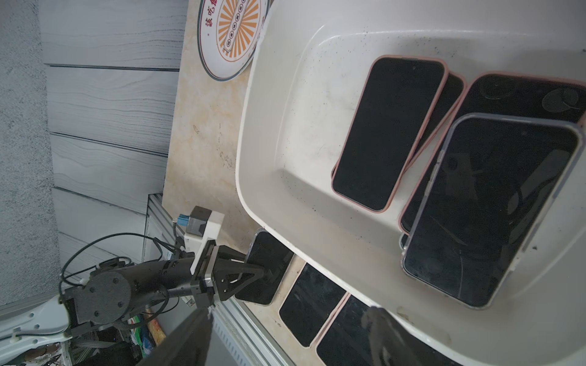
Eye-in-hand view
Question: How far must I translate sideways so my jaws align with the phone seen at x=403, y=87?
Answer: 10.9 cm to the right

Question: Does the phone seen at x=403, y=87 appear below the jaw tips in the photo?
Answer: no

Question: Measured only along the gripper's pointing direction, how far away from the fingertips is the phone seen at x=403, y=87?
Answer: around 16.0 cm

